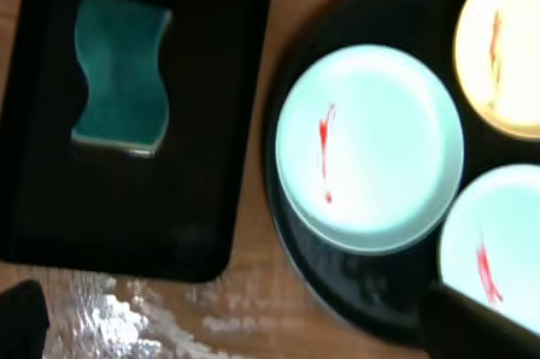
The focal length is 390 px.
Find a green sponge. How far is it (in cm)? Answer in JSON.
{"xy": [123, 74], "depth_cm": 30.9}
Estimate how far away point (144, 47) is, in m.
0.313
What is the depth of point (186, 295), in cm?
34.6
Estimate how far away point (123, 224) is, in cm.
33.5
